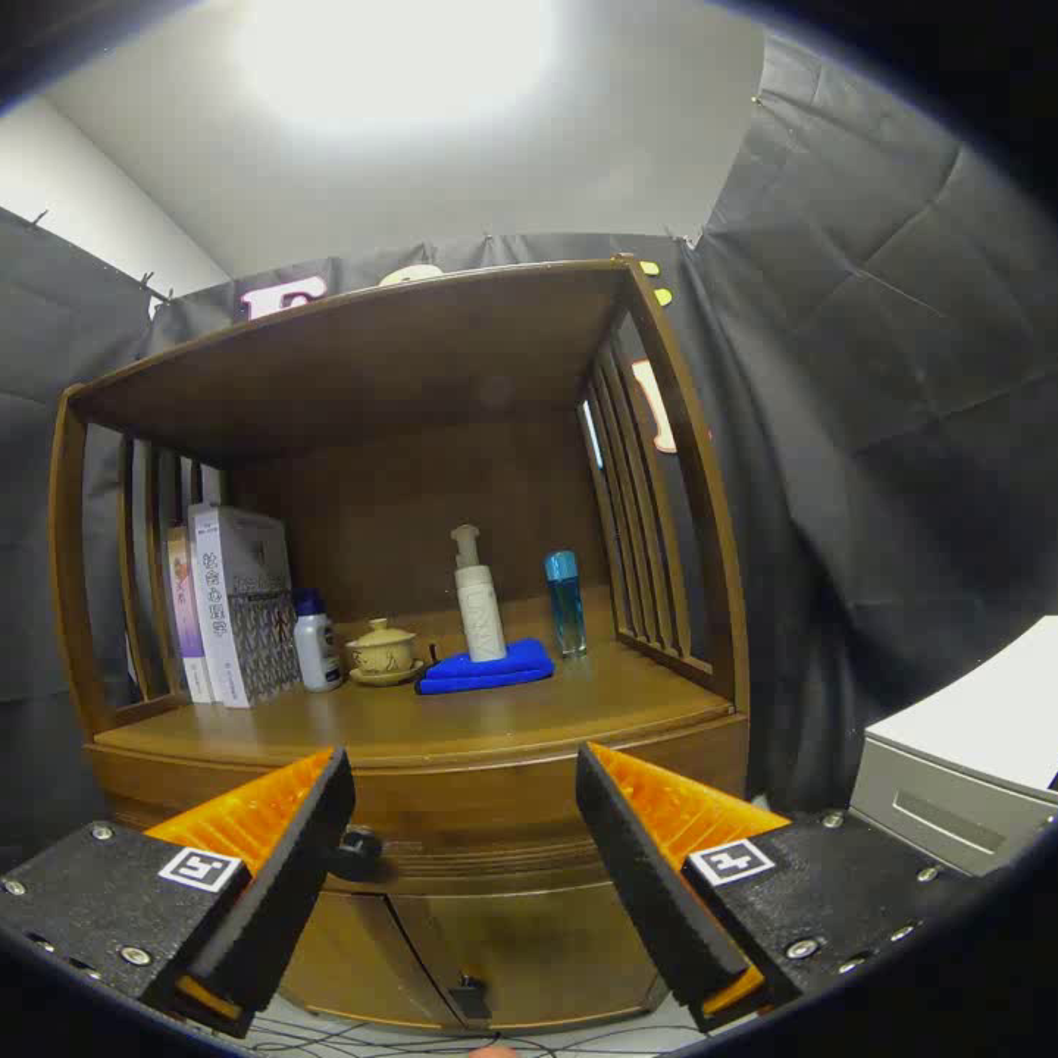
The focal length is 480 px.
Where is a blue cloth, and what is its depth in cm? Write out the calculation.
Location: (462, 673)
Edges: (418, 686), (546, 655)
Span in the image = √((546 − 418)² + (686 − 655)²) = 132 px
True span ≈ 14.8 cm
Depth = focal length × true span / span in the image = 480 × 14.8 / 132 = 53.8 cm
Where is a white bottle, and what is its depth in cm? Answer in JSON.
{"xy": [318, 659], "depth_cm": 58.7}
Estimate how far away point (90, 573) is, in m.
0.871
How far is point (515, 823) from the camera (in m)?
0.273
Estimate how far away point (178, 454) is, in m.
0.602
